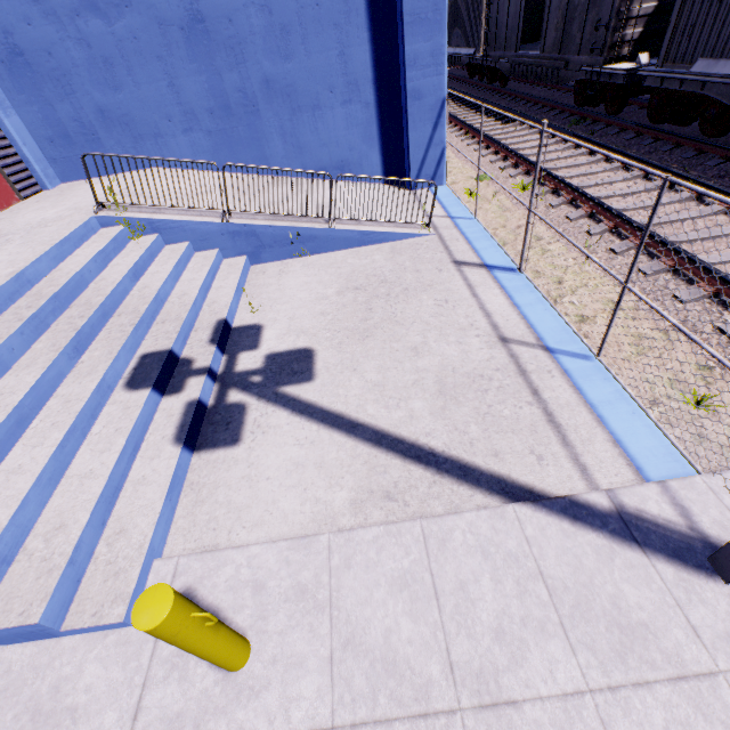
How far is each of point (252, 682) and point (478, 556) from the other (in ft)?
6.16

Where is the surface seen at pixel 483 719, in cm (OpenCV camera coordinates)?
(73, 220, 227)

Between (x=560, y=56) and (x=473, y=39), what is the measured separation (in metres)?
11.5

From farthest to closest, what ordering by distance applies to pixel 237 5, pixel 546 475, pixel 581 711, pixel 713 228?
pixel 237 5 > pixel 713 228 > pixel 546 475 > pixel 581 711

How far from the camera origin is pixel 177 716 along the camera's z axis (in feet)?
8.11

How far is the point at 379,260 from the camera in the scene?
23.7 feet

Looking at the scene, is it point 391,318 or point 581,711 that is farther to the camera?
point 391,318

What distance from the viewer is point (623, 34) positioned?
11.0m

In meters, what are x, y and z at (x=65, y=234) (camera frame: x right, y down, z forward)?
(-5.09, -2.22, 6.21)

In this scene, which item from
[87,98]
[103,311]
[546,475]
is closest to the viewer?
[546,475]

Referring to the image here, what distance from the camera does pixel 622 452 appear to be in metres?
3.56

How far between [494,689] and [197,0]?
11.8 meters

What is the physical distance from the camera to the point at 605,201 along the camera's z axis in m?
7.75

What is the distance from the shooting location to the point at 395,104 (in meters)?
9.08

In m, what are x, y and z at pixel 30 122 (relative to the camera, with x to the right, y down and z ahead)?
(-7.93, -5.74, 8.65)

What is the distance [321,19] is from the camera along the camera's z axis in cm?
796

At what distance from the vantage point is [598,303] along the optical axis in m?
5.37

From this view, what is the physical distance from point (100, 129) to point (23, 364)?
25.1ft

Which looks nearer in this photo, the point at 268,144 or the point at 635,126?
the point at 268,144

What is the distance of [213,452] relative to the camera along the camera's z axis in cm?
423

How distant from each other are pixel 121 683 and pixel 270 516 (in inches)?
59.1

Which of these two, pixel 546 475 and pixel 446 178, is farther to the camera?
pixel 446 178

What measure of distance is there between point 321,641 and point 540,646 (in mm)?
1532
